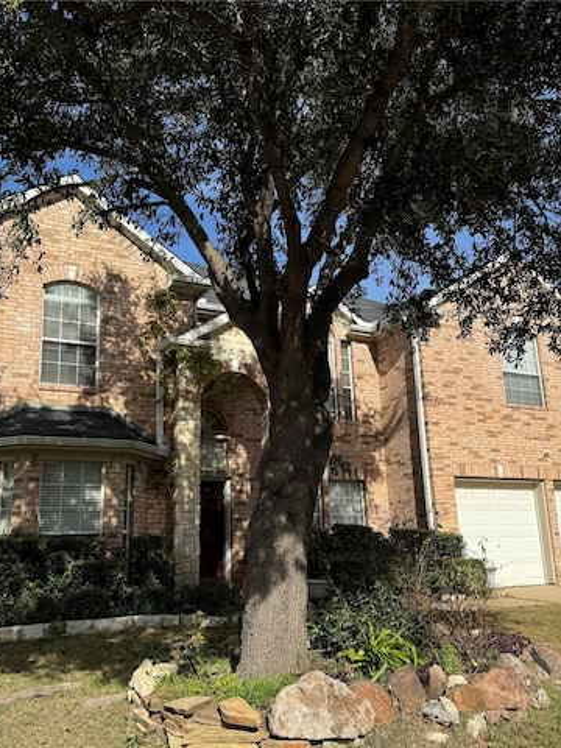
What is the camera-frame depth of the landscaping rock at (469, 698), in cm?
630.3
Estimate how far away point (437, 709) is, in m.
6.07
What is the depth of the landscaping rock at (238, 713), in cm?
565.6
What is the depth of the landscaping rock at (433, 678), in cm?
646.5
